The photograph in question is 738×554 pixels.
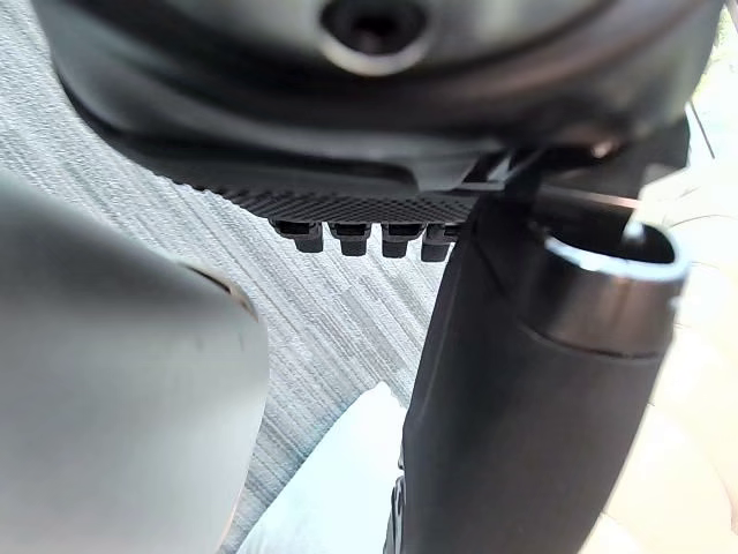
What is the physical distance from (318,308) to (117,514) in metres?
0.54

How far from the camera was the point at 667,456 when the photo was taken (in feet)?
1.55

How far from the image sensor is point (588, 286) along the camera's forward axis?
0.04 metres

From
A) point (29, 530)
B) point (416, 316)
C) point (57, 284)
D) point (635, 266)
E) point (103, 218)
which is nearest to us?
point (635, 266)

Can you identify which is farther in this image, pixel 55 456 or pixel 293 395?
pixel 293 395

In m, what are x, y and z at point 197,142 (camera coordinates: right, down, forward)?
(-0.028, -0.023, 0.051)

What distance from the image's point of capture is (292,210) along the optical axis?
0.260ft

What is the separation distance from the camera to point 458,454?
54mm

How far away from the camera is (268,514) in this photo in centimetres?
51.8

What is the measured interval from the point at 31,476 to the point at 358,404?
52.2cm

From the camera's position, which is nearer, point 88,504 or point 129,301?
point 88,504

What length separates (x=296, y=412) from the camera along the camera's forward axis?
0.62 metres

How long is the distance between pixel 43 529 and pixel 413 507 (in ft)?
0.33

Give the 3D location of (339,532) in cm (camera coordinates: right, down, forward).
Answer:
(-5.4, 28.7, 41.6)

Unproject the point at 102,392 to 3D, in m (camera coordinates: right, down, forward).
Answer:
(-0.093, 0.032, 0.113)

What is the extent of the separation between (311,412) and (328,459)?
0.424 ft

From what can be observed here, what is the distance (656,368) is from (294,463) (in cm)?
66.4

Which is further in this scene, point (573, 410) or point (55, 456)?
point (55, 456)

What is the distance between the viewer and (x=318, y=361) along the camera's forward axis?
0.65 m

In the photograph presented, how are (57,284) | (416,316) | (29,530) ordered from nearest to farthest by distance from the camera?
(29,530), (57,284), (416,316)

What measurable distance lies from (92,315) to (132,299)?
0.089 ft

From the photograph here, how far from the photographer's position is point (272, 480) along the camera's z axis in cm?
59.1

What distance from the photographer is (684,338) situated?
567mm
